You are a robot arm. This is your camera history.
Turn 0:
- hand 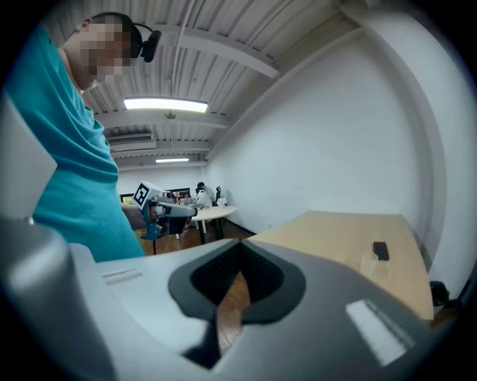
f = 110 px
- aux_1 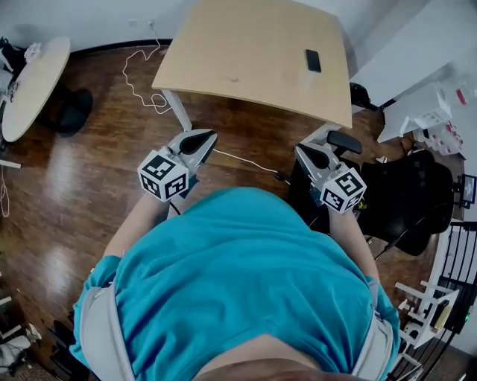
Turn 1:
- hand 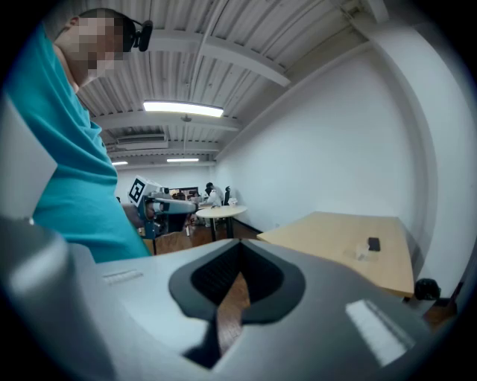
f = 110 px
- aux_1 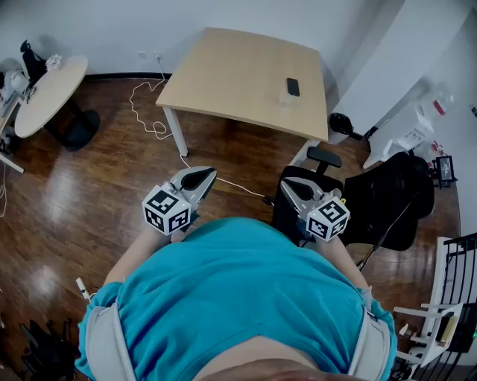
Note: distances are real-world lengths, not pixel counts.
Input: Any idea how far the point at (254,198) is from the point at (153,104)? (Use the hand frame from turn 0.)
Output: approx. 2.21 metres
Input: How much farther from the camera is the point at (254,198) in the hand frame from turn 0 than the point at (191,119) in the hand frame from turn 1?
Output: 0.54 metres
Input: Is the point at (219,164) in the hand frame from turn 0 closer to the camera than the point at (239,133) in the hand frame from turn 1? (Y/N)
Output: N
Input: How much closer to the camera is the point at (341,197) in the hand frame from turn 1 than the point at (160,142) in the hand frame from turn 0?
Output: 2.21 metres
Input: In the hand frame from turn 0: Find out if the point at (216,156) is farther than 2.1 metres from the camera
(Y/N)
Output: Y
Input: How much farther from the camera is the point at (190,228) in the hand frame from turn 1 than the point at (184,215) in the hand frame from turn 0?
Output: 2.84 metres
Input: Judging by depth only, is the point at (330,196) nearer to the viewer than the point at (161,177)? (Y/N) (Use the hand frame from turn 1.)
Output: Y
